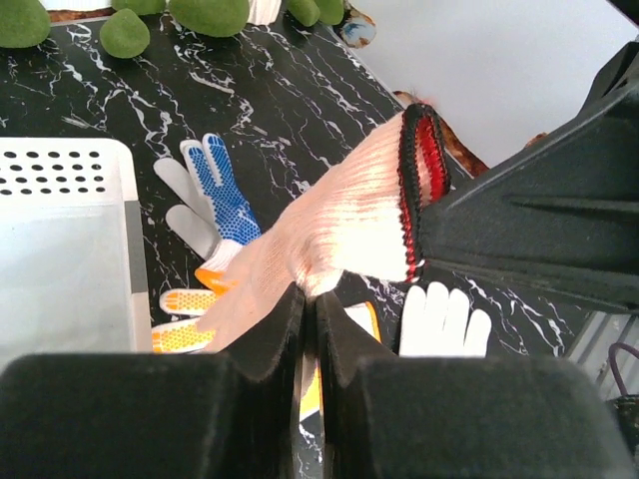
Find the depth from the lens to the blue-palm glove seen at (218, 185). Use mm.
423 millimeters
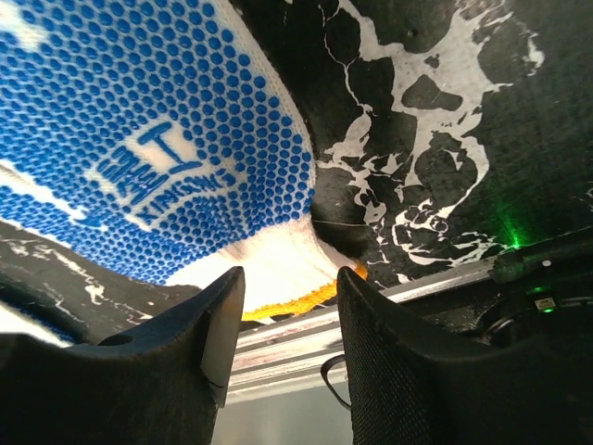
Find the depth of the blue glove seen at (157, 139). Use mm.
114 millimeters
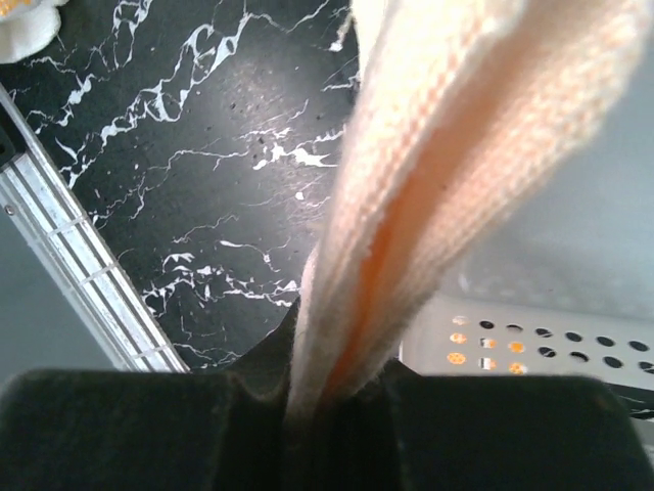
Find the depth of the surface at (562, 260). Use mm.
218 millimeters
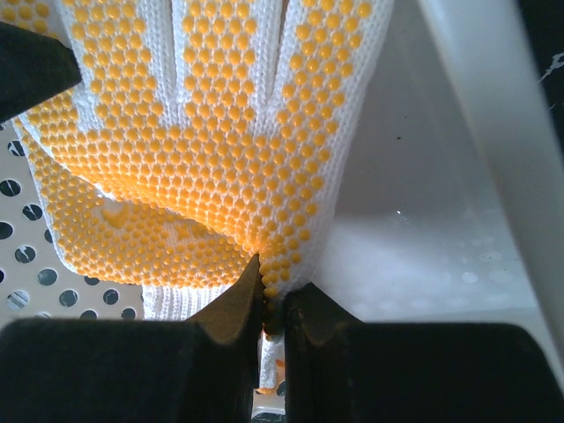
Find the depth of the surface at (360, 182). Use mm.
130 millimeters
